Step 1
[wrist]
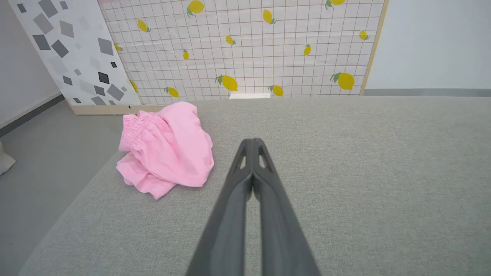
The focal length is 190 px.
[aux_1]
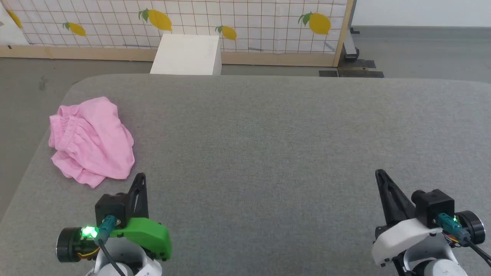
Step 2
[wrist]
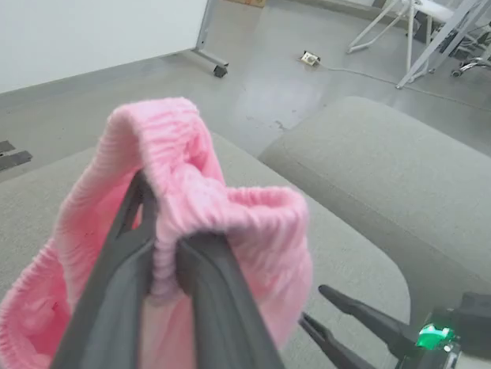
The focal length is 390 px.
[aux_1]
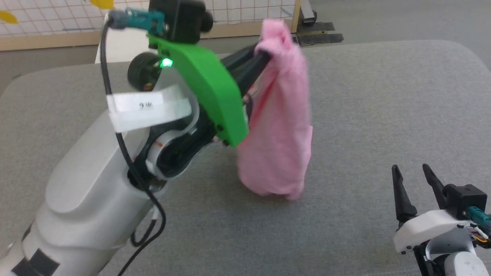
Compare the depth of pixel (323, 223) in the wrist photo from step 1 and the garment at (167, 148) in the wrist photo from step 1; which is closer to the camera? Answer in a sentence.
The nearer to the camera, of pixel (323, 223) in the wrist photo from step 1 and the garment at (167, 148) in the wrist photo from step 1, is pixel (323, 223) in the wrist photo from step 1.

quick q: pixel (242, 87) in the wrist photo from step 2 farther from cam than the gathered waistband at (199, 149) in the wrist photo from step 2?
Yes

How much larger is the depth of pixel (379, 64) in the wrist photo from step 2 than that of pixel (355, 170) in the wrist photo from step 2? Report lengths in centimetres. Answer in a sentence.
The front-to-back separation from pixel (355, 170) in the wrist photo from step 2 back to pixel (379, 64) in the wrist photo from step 2 is 189.0 centimetres.

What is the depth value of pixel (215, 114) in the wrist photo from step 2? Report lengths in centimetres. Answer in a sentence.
The range from the camera to pixel (215, 114) in the wrist photo from step 2 is 155.6 centimetres.

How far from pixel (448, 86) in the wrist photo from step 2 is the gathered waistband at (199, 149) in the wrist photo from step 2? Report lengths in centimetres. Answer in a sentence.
The segment joining the gathered waistband at (199, 149) in the wrist photo from step 2 and pixel (448, 86) in the wrist photo from step 2 has a length of 316.4 centimetres.

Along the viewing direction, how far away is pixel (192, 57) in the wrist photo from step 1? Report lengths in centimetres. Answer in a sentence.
The distance between the lens and pixel (192, 57) in the wrist photo from step 1 is 93.2 centimetres.

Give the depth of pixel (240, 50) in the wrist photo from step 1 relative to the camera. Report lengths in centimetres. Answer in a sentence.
Relative to the camera, pixel (240, 50) in the wrist photo from step 1 sits at a depth of 88.8 centimetres.

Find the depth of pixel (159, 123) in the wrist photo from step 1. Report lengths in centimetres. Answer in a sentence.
The camera depth at pixel (159, 123) in the wrist photo from step 1 is 31.2 centimetres.

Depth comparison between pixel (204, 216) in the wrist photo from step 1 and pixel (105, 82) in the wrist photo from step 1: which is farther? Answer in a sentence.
Checking pixel (204, 216) in the wrist photo from step 1 against pixel (105, 82) in the wrist photo from step 1, the farther from the camera turns out to be pixel (105, 82) in the wrist photo from step 1.

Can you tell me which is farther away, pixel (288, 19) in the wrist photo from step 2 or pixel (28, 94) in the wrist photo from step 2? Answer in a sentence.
Between pixel (288, 19) in the wrist photo from step 2 and pixel (28, 94) in the wrist photo from step 2, the greater distance from the camera belongs to pixel (288, 19) in the wrist photo from step 2.

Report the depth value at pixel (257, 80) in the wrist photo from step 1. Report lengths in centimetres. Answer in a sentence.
The camera sees pixel (257, 80) in the wrist photo from step 1 at a depth of 96.8 centimetres.

